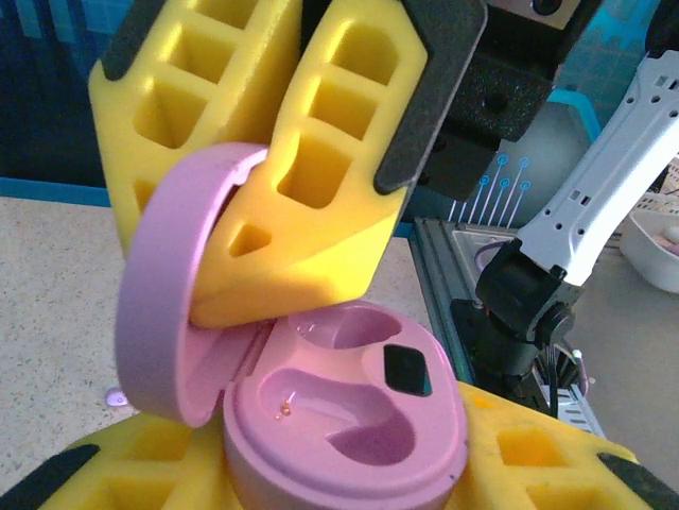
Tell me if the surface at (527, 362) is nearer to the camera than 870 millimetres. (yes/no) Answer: yes
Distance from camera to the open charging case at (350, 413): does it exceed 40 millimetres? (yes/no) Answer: yes
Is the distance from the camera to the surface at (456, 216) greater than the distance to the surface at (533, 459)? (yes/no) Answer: yes
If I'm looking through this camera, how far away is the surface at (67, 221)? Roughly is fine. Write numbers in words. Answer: five hundred eighty-seven millimetres
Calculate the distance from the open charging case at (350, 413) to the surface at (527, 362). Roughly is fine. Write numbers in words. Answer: four hundred nineteen millimetres
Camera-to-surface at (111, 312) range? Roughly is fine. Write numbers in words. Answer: four hundred fifty-nine millimetres
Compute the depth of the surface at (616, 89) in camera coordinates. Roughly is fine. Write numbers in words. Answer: six hundred fourteen millimetres
